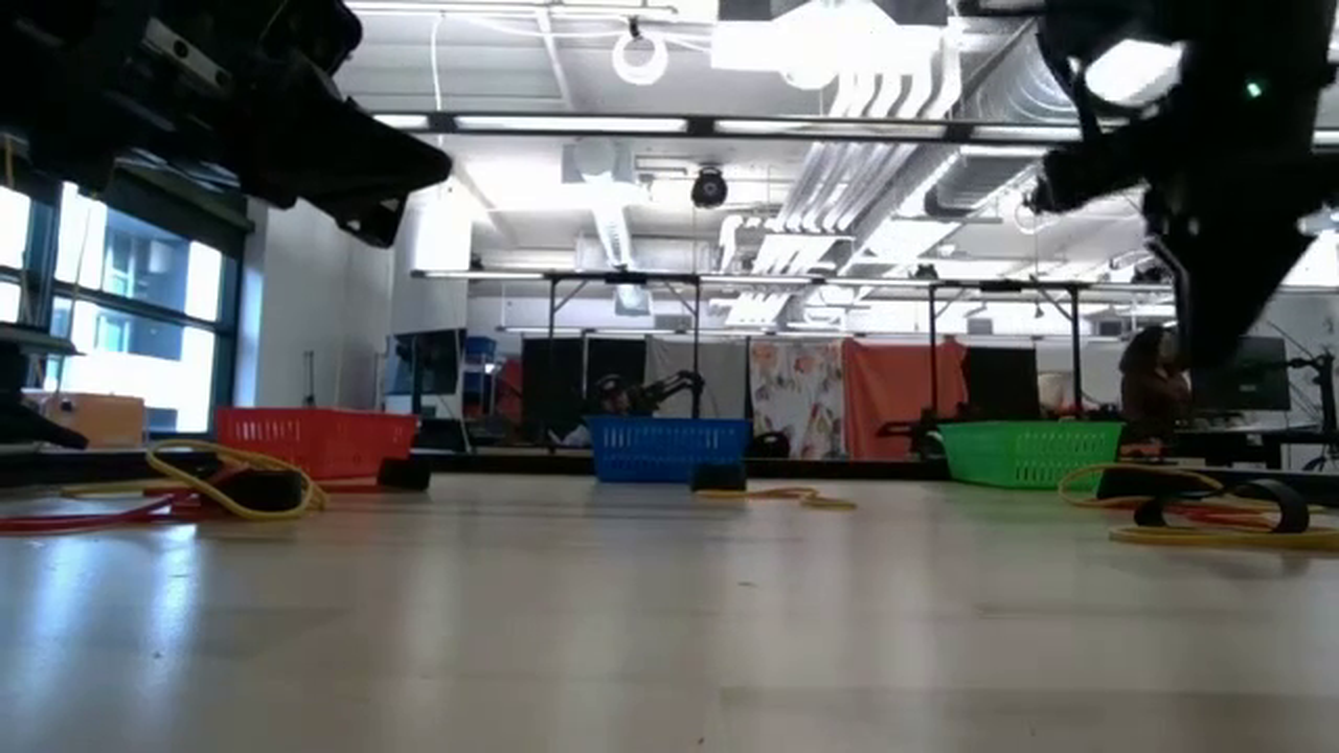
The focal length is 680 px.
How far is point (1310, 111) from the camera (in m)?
0.314
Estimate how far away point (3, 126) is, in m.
0.355
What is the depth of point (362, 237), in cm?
39.0
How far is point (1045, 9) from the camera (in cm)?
32.9
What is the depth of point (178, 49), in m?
0.265
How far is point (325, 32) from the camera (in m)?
0.349
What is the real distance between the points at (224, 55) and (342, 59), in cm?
7.3
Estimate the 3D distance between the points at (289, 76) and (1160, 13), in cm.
38.2
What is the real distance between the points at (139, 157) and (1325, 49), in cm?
56.5
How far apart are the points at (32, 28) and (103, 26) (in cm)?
18.4
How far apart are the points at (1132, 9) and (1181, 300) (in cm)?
16.2
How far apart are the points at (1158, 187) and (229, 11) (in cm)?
47.8
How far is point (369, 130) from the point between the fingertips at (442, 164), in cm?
3.5
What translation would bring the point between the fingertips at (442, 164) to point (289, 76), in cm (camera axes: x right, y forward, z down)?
-6.2, -1.7, -3.3
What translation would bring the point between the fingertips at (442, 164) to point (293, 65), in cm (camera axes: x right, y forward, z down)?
-6.0, -1.6, -3.8
